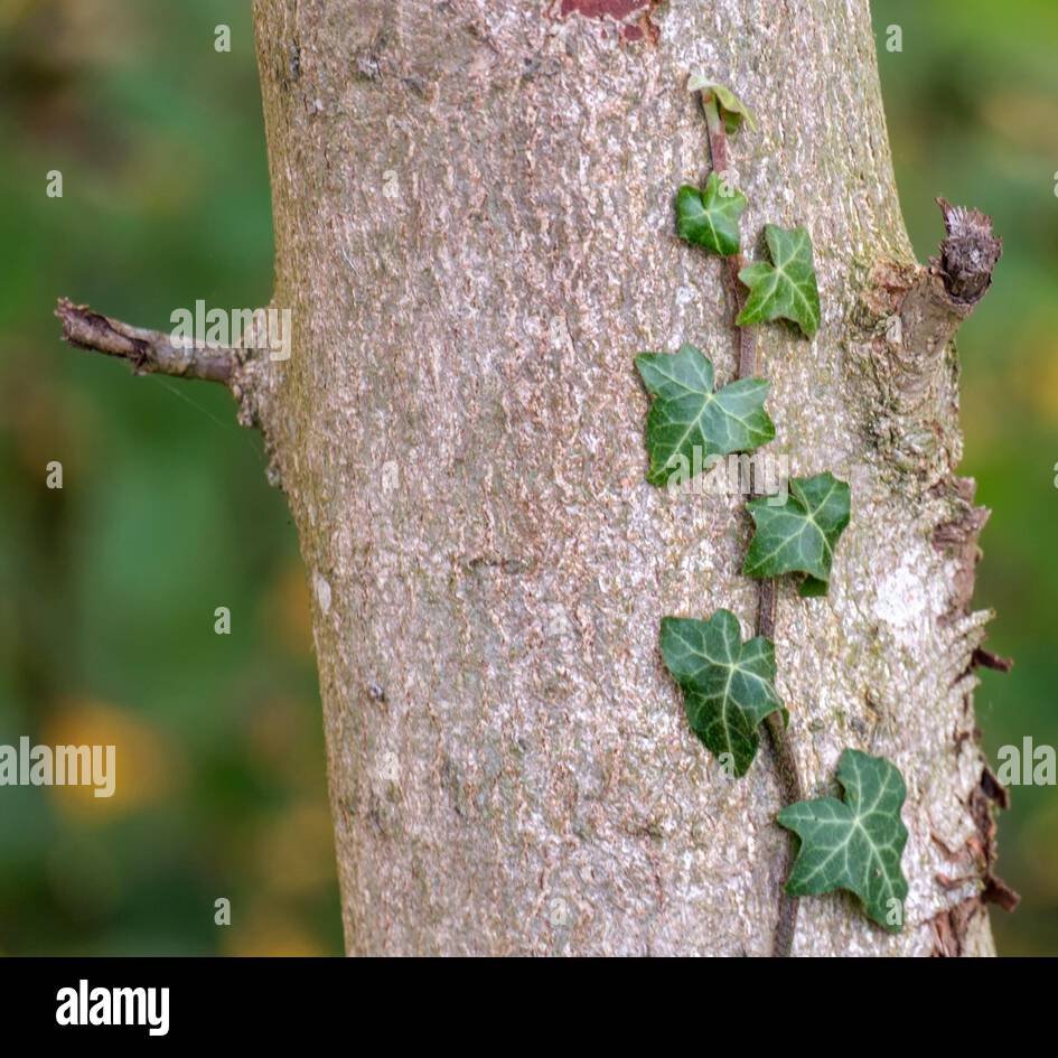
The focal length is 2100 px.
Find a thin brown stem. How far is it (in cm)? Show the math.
Pixel: (766, 583)
Edge pixels: (708, 89), (789, 951)
Apparent span = sqrt((789 - 708)^2 + (951 - 89)^2) = 866 px
Actual span ≈ 23.1 cm
Depth = focal length * actual span / apparent span = 2100 * 23.1 / 866 = 56.0 cm
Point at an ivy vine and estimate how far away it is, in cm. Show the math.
Pixel: (775, 549)
Edge pixels: (694, 76), (789, 949)
Apparent span = sqrt((789 - 694)^2 + (949 - 76)^2) = 878 px
Actual span ≈ 23.2 cm
Depth = focal length * actual span / apparent span = 2100 * 23.2 / 878 = 55.5 cm
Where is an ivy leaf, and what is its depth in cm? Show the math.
Pixel: (854, 839)
Edge pixels: (852, 750), (871, 917)
Apparent span = sqrt((871 - 852)^2 + (917 - 750)^2) = 168 px
Actual span ≈ 4.6 cm
Depth = focal length * actual span / apparent span = 2100 * 4.6 / 168 = 57.5 cm
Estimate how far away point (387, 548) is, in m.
0.56
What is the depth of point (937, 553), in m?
0.60
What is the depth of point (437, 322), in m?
0.55
